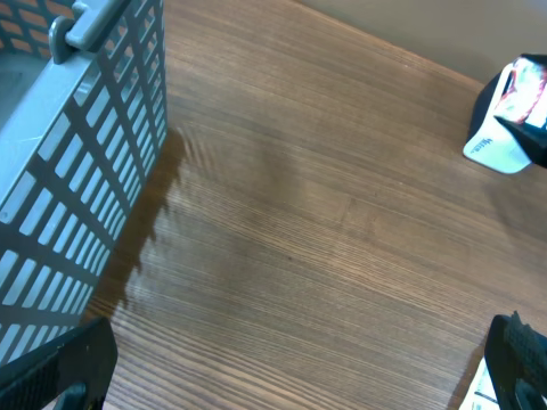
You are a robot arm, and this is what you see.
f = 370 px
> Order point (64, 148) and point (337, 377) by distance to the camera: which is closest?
point (64, 148)
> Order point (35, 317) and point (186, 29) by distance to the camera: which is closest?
point (35, 317)
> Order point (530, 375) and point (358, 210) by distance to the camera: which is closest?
point (530, 375)
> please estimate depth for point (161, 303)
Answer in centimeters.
40.1 cm
